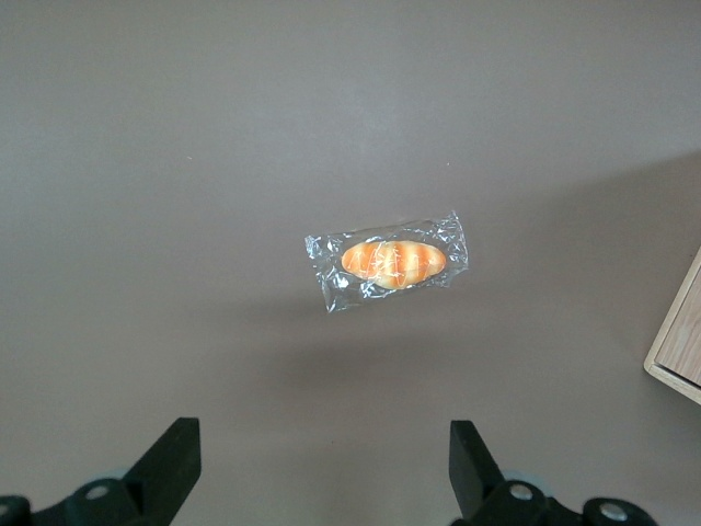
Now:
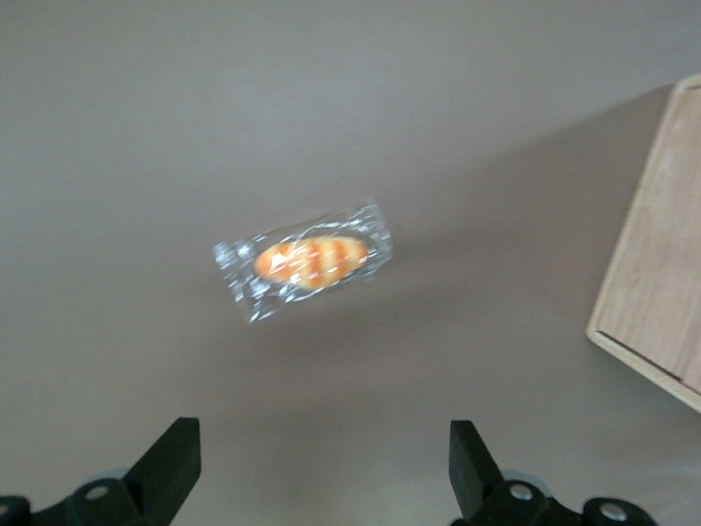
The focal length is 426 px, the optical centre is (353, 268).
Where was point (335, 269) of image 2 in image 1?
[416, 271]
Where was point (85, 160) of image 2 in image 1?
[205, 146]
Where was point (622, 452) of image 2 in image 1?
[670, 493]
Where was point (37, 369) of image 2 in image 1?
[126, 332]
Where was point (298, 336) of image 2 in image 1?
[369, 333]
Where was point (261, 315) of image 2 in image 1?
[339, 306]
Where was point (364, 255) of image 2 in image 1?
[443, 262]
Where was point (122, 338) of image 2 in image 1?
[207, 312]
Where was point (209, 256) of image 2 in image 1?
[299, 247]
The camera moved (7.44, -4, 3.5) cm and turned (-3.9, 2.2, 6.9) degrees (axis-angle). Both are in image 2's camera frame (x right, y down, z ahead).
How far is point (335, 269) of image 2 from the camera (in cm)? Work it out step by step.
In image 1: (416, 271)
Lens distortion: small
With the camera's turn undone = (416, 271) rotated by (3.9, -2.2, -6.9) degrees = (398, 235)
Parallax in x = 398 − 335 = 63 px
Pixels from centre = 398 − 353 = 45 px
Depth = (focal length × move right − pixels from centre × move ahead) ÷ parallax = (426 × 7.44 − 45 × 3.5) ÷ 63 = (3169.44 − 157.5) ÷ 63 = 3011.94 ÷ 63 = 47.8 cm
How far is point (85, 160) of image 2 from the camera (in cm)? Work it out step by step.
In image 1: (205, 146)
Lens distortion: small
With the camera's turn undone = (205, 146) rotated by (3.9, -2.2, -6.9) degrees = (167, 132)
Parallax in x = 167 − 85 = 82 px
Pixels from centre = 167 − 353 = -186 px
Depth = (focal length × move right − pixels from centre × move ahead) ÷ parallax = (426 × 7.44 − (-186) × 3.5) ÷ 82 = (3169.44 − (-651)) ÷ 82 = 3820.44 ÷ 82 = 46.6 cm
